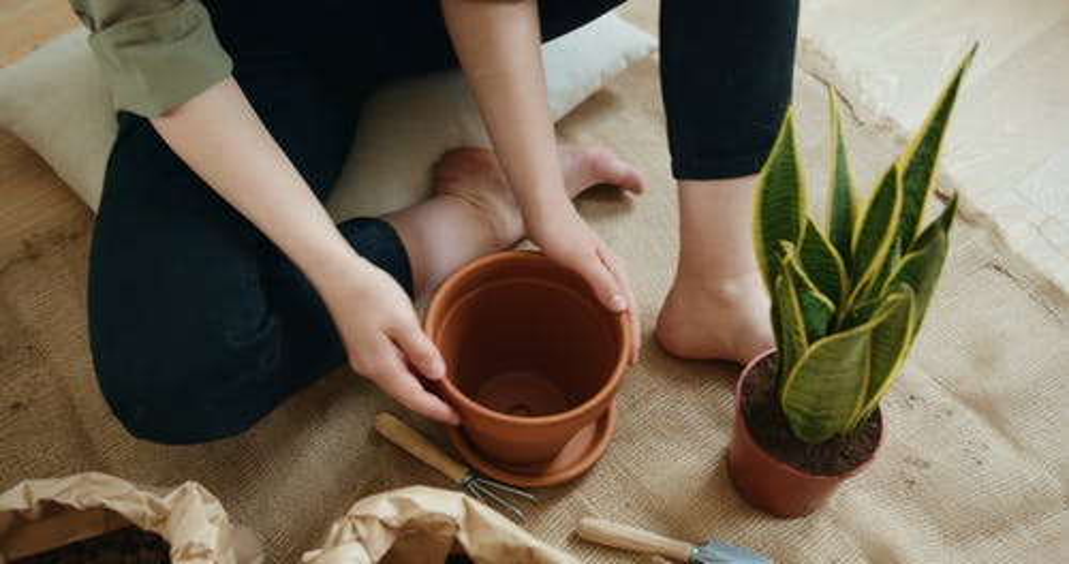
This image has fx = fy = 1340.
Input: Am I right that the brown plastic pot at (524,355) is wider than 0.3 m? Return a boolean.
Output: false
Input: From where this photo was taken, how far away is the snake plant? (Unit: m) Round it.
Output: approx. 1.03 m
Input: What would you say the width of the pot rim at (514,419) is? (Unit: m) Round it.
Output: approx. 0.17 m
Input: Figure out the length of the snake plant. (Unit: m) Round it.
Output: approx. 0.32 m
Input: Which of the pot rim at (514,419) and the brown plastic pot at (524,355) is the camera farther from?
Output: the brown plastic pot
